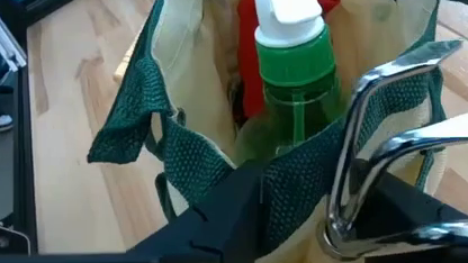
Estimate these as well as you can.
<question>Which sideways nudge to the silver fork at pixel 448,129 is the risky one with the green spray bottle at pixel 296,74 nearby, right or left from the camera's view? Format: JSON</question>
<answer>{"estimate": "left"}</answer>
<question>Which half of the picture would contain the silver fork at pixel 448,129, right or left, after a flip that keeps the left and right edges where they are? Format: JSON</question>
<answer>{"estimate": "right"}</answer>
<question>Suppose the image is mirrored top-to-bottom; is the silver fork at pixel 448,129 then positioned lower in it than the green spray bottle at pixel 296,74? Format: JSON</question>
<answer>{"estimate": "no"}</answer>
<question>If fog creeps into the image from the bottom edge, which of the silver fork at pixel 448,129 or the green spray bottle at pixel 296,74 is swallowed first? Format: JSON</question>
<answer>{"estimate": "the silver fork"}</answer>
